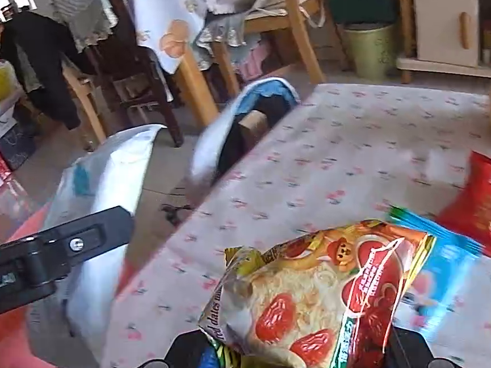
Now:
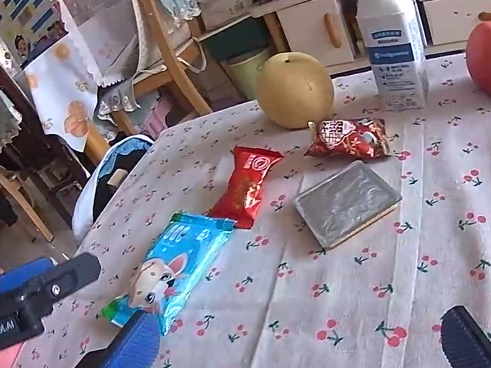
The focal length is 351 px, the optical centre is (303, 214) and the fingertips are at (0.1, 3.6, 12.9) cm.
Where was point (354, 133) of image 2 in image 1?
out of view
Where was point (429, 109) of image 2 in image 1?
out of view
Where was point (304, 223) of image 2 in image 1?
out of view
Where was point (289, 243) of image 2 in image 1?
out of view
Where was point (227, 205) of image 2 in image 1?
[465, 220]
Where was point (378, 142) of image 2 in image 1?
out of view
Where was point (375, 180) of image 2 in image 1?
out of view
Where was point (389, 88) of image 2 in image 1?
out of view
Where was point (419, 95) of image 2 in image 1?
out of view
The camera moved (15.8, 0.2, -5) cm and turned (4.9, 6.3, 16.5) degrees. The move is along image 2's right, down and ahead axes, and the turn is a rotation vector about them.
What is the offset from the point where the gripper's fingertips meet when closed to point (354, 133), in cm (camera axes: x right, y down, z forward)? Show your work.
Match in image 1: out of view, so can't triangulate
Estimated depth ≈ 28.5 cm
Right of the camera ≈ 4.3 cm
Down from the camera ≈ -6.8 cm
Offset = (right, down, depth) − fingertips = (4.3, -6.8, 28.5) − (0.1, 3.6, 12.9) = (4.2, -10.4, 15.6) cm
Would the fingertips close on that exact spot? no
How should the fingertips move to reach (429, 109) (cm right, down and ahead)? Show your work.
Match in image 1: out of view, so can't triangulate
Estimated depth ≈ 30.6 cm
Right of the camera ≈ 12.0 cm
Down from the camera ≈ -9.9 cm
Offset = (right, down, depth) − fingertips = (12.0, -9.9, 30.6) − (0.1, 3.6, 12.9) = (11.9, -13.5, 17.7) cm
Would the fingertips close on that exact spot? no
